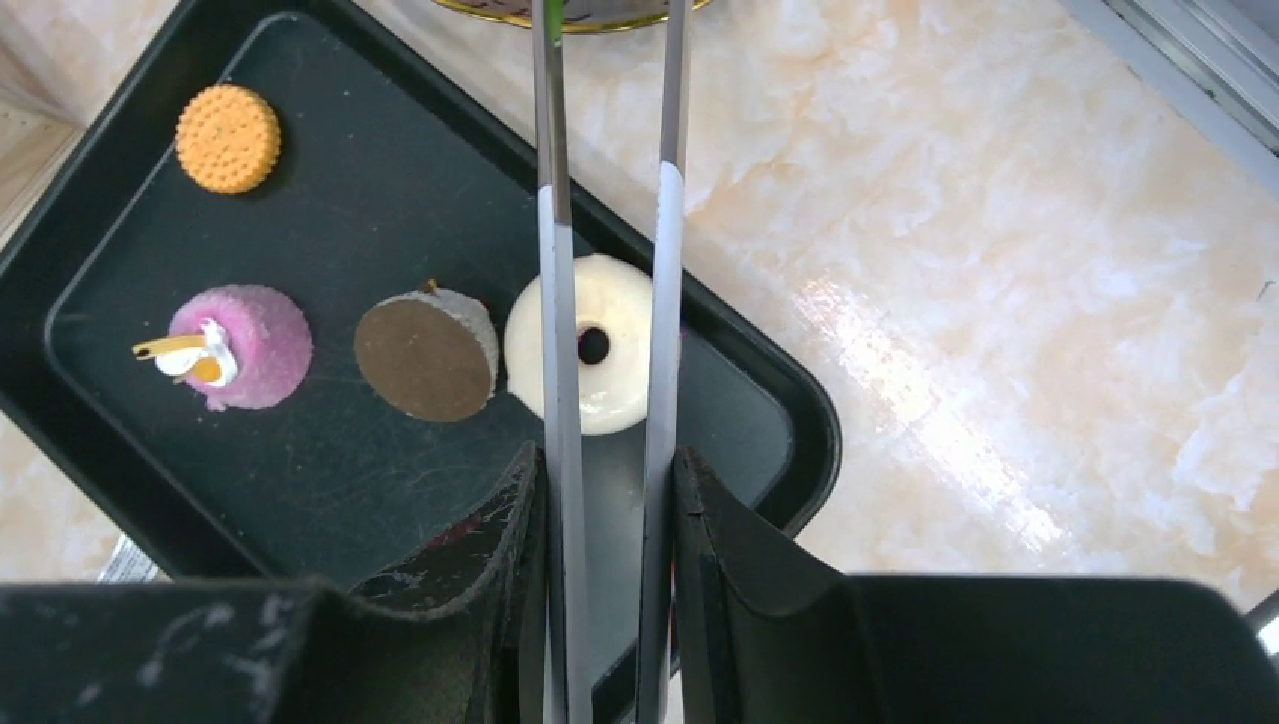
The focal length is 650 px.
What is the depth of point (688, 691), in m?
0.101
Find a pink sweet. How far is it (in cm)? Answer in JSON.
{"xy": [260, 317], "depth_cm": 27.4}
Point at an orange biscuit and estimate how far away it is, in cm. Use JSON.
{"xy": [228, 127], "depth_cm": 29.0}
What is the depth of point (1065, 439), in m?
0.254
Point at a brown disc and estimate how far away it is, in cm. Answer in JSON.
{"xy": [424, 365], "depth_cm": 25.2}
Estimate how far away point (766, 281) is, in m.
0.270
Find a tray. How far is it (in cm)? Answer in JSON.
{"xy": [312, 486], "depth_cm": 29.6}
